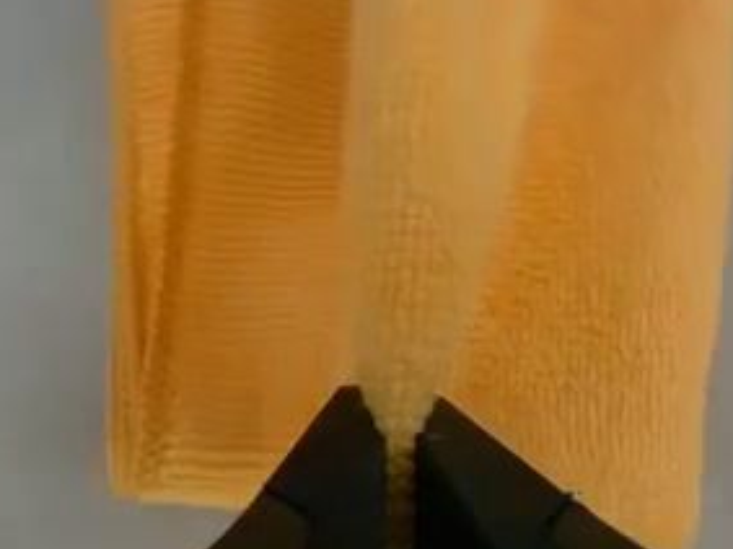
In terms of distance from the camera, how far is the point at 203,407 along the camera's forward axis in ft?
0.450

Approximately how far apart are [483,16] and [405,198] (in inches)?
1.36

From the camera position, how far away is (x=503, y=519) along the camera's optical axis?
70 mm

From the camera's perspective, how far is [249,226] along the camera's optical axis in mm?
141

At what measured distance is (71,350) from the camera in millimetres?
157

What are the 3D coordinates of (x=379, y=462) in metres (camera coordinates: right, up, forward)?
(0.001, -0.018, 0.081)

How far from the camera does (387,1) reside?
0.419ft

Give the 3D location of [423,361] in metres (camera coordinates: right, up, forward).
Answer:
(0.007, -0.011, 0.107)

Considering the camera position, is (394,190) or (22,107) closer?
(394,190)

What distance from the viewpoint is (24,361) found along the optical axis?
156 mm

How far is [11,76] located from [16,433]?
0.226ft

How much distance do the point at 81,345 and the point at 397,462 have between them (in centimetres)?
9.1

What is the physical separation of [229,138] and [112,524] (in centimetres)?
7.6

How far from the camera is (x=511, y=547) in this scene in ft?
0.213

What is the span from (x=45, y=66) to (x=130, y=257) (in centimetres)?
4.7

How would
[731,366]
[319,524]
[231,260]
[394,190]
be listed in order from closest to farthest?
1. [319,524]
2. [394,190]
3. [231,260]
4. [731,366]

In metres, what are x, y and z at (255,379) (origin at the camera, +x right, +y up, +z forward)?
(-0.018, -0.017, 0.136)

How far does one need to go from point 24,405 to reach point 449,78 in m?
0.099

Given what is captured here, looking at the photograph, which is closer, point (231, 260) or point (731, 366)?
point (231, 260)

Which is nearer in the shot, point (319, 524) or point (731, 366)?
point (319, 524)

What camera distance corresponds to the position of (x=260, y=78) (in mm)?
145

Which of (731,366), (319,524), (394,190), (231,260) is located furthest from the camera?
(731,366)

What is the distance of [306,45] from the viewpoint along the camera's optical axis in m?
0.145
